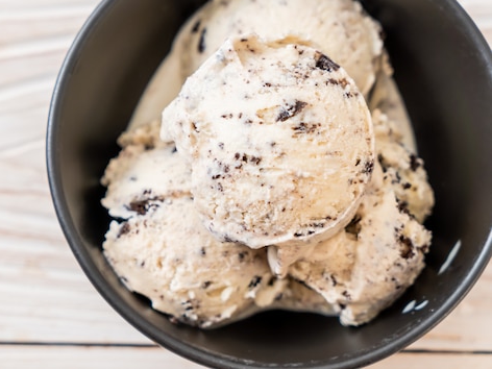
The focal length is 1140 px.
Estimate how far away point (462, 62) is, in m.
0.322
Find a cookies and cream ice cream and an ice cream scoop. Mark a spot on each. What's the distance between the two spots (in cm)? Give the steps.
Cookies and cream ice cream: at (271, 164), depth ≈ 29.2 cm
Ice cream scoop: at (272, 23), depth ≈ 32.7 cm
Offset in the image plane ≈ 4.0 cm
Depth offset = 32.7 - 29.2 = 3.5 cm
Straight-line distance = √(offset in the image plane² + depth offset²) = √(4.0² + 3.5²) = 5.3 cm
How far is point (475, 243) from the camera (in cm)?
31.4
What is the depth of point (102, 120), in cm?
34.2
